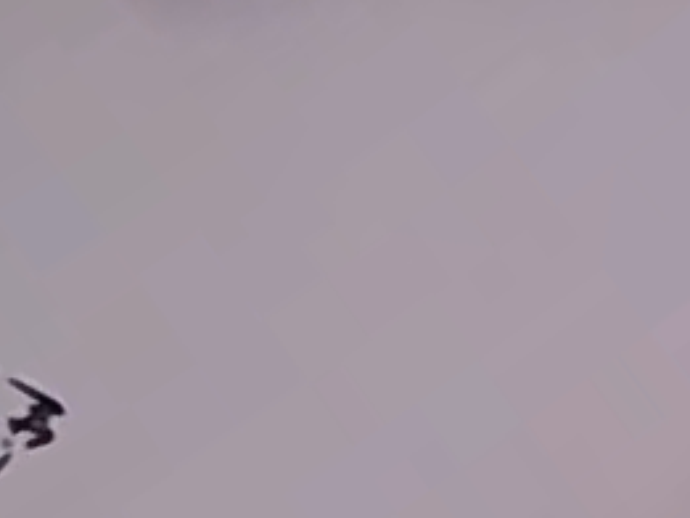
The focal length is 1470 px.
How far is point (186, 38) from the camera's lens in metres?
0.375

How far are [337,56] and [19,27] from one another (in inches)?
3.19

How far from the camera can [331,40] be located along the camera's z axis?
1.257 ft

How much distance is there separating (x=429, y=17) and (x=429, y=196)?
1.96 inches

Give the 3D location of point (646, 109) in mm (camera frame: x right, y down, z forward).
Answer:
(80, -39, 384)

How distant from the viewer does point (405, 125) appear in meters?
0.381

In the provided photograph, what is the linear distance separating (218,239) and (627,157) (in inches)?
4.28

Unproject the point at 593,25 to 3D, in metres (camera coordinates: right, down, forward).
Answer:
(0.067, -0.063, 0.392)

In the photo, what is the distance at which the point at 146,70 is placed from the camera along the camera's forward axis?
1.216 ft

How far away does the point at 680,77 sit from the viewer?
386 millimetres

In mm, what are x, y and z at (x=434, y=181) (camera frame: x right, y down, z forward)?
(23, -20, 379)

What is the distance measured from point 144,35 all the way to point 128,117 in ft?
0.076

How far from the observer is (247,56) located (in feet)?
1.239

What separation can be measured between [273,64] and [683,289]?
0.391 feet

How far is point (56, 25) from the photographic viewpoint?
37.6 cm

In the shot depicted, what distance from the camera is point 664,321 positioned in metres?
0.369

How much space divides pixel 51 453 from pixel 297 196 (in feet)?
0.278

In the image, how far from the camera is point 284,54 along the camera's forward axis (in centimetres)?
38.0
